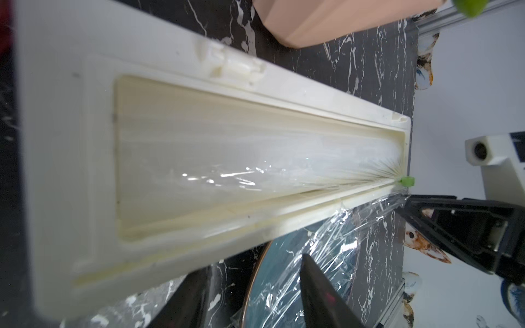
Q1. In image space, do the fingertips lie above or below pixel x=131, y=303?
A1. Above.

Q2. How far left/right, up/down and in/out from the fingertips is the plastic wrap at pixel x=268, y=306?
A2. Right: 1.3 centimeters, down: 13.1 centimeters and forward: 4.6 centimeters.

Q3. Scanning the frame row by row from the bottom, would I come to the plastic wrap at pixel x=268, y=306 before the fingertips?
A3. Yes.

